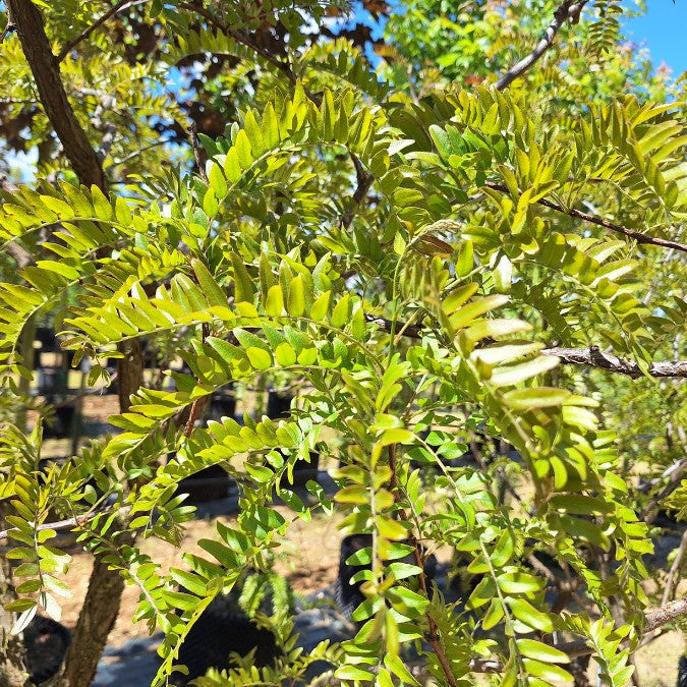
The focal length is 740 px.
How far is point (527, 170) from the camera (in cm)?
84.6
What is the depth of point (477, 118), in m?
0.93
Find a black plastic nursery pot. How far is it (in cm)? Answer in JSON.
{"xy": [349, 570], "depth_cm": 291.6}
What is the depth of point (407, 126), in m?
1.00
